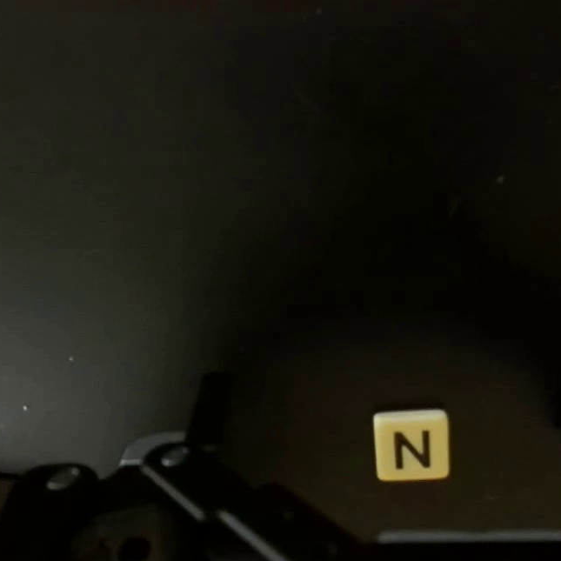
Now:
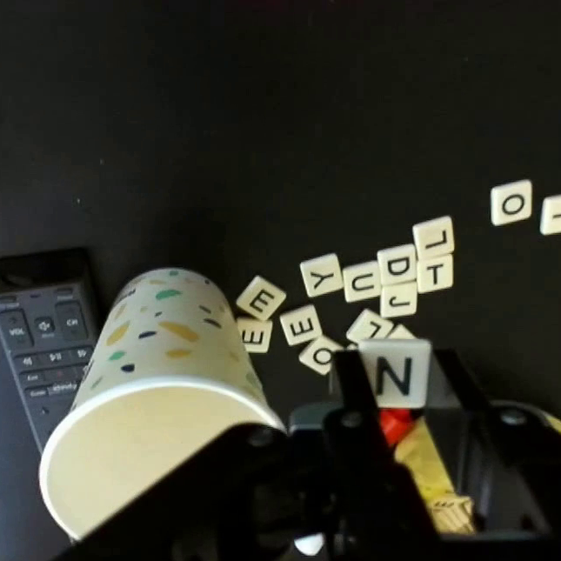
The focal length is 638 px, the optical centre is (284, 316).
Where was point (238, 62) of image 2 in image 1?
[321, 249]
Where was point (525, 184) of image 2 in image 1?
out of view
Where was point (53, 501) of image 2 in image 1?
out of view
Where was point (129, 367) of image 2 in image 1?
out of view
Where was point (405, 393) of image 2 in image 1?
moved
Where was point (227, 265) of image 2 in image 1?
hidden
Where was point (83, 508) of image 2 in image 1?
out of view
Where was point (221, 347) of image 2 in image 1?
out of view
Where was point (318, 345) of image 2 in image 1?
out of view
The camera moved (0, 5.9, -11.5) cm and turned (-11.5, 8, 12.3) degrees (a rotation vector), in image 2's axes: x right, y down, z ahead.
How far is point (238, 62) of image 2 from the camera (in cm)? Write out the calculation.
In image 1: (321, 249)
Lens distortion: small
Corrected for the turn = (321, 249) rotated by (11.5, -8, -12.3) degrees = (202, 118)
Parallax in y = 118 - 62 = 56 px
Pixels from centre = 118 - 316 = -198 px
Depth = (focal length * move down - pixels from centre * move ahead) / parallax = (638 * 5.9 - (-198) * (-11.5)) / 56 = (3764.2 - 2277) / 56 = 1487.2 / 56 = 26.6 cm
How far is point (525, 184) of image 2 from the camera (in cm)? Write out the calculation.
In image 1: out of view, so can't triangulate
Depth ≈ 30.8 cm
